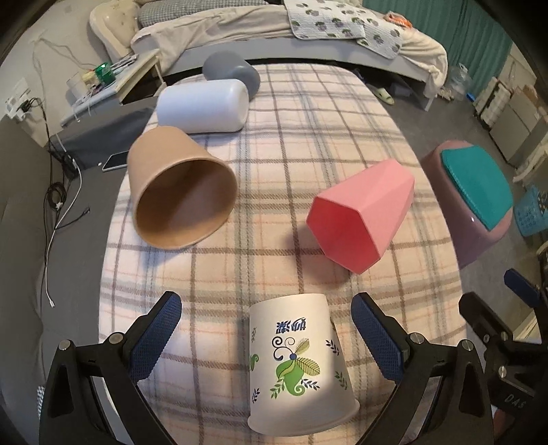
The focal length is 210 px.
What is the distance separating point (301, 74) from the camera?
0.309 metres

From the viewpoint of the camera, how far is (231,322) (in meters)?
0.158

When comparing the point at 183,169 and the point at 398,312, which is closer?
the point at 398,312

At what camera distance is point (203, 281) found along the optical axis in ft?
0.564

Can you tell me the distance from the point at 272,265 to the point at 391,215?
0.336 feet

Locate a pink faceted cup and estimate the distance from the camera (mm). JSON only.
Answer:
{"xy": [360, 216], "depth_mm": 116}

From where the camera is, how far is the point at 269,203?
199 millimetres

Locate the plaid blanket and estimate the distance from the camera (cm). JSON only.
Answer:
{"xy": [274, 144], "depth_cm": 23.0}

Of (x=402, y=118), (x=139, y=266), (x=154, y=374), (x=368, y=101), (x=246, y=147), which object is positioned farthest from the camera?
(x=402, y=118)

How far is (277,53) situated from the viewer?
82.7 cm

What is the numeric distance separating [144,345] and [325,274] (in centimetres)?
14.3

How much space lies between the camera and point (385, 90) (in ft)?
3.371

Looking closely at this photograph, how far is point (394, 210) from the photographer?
0.130 m

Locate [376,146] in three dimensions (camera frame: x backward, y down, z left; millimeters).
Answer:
(-225, -112, -141)

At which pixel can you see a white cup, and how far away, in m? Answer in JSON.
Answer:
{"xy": [206, 106], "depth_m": 0.195}

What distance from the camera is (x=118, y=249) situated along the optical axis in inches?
7.37

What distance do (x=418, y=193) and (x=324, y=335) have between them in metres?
0.200

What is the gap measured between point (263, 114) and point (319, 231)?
0.194m

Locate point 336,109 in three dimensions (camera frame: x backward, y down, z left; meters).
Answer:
(-0.257, -0.182, -0.103)

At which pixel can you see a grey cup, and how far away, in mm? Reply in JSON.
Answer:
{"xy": [233, 70], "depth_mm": 219}

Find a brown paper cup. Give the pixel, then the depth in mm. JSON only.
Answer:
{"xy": [182, 195], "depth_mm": 206}
